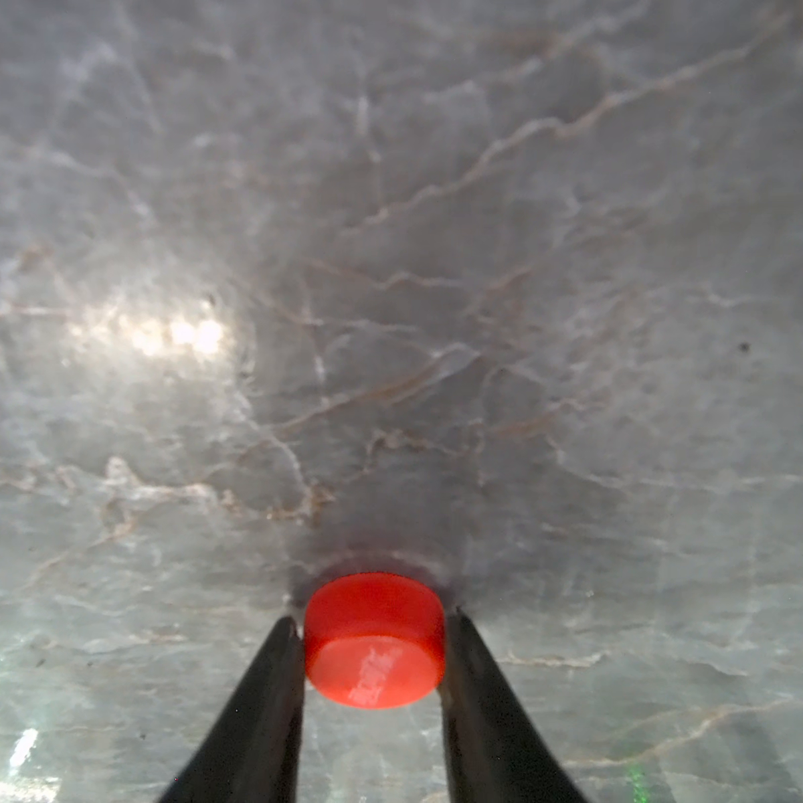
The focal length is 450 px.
The width of the bright red cap near (376,617) is 27 mm.
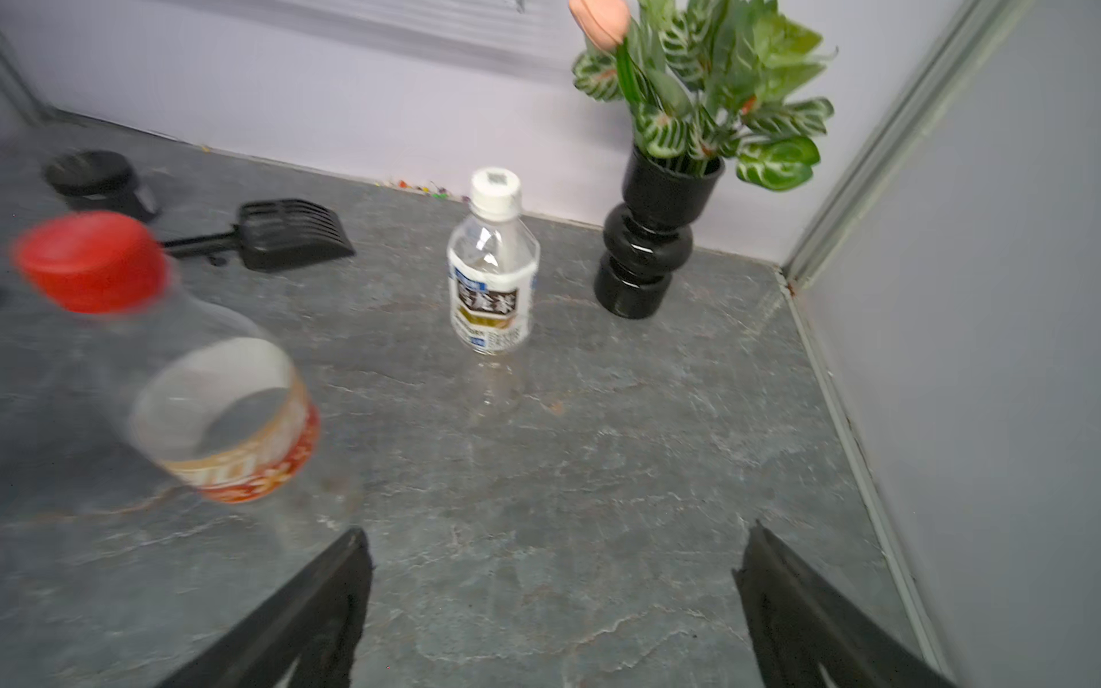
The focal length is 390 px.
The width of the shorter bottle near (491,247) is 58 mm.
